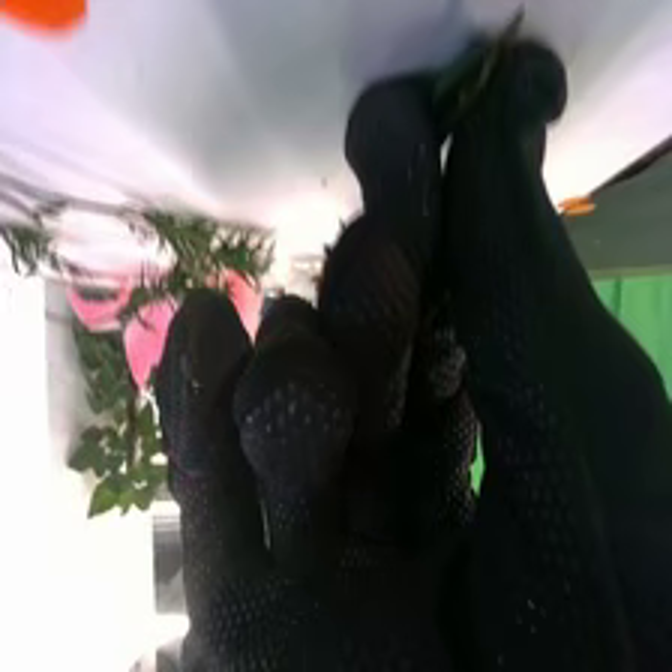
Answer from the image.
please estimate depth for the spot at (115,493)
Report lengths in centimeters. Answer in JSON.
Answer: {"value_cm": 271.0}
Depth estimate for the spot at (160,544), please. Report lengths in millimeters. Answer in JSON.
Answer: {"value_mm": 3721}
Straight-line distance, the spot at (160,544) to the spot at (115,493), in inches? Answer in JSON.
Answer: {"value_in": 46.5}
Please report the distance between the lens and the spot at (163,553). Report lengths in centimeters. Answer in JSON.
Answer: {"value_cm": 372.1}
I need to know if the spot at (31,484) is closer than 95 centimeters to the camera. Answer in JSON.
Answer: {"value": false}
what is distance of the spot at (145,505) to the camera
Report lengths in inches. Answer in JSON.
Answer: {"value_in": 110.2}
